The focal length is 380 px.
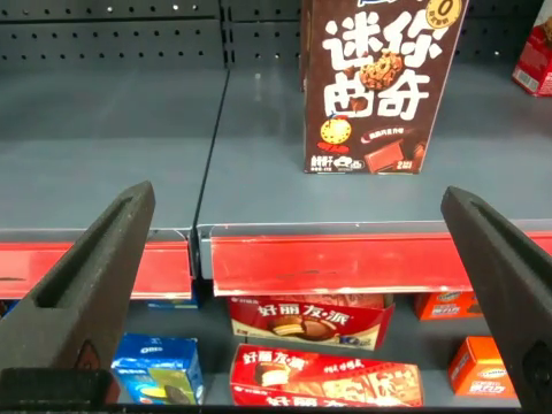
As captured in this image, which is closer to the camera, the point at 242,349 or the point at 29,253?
the point at 29,253

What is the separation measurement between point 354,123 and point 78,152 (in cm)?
23.8

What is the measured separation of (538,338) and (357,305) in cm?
50.2

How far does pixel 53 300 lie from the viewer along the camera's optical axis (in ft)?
0.26

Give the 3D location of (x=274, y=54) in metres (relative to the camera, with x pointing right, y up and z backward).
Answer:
(-0.002, 0.194, -0.481)

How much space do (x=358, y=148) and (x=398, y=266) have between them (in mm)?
90

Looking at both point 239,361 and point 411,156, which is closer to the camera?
point 411,156

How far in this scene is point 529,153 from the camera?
1.030ft

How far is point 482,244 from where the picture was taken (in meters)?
0.10

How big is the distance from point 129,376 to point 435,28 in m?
0.52

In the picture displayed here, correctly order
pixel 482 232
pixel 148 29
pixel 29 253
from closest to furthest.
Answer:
pixel 482 232 → pixel 29 253 → pixel 148 29

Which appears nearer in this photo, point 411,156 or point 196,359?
point 411,156

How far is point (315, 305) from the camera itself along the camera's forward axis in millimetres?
572

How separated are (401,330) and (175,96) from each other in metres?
0.52

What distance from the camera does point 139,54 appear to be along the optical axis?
1.553 feet

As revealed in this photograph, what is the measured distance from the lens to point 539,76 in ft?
1.26

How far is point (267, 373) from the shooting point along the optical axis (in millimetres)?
490

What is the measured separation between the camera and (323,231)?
25.3cm

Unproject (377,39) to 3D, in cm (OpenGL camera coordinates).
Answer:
(6.3, 10.4, -23.3)

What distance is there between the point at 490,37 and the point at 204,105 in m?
0.36

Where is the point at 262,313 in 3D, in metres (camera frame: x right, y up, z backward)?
(-0.021, -0.170, -0.605)

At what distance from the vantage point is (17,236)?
0.26 metres

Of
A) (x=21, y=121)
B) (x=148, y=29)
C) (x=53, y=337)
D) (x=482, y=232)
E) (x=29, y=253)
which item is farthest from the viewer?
(x=148, y=29)
